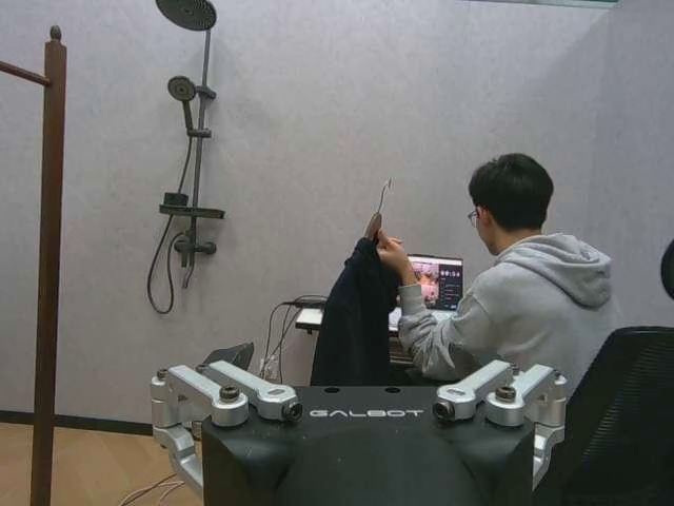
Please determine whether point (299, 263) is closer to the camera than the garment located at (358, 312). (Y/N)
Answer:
N.
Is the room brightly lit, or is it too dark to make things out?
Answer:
Lit well enough to see clearly
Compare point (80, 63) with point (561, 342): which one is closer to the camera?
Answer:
Point (561, 342).
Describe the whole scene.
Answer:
A person with dark hair sits facing away from the camera, holding up a dark piece of clothing on a hanger near a laptop. A shower set is mounted on the wall to the left, beside a brown wooden post. Part of a robot with black and silver parts fills the bottom of the view.
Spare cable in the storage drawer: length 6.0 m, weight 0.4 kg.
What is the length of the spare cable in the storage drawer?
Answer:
6.0 m
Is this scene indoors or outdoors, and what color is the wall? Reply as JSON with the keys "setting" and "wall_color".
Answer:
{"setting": "indoors", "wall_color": "light grey"}
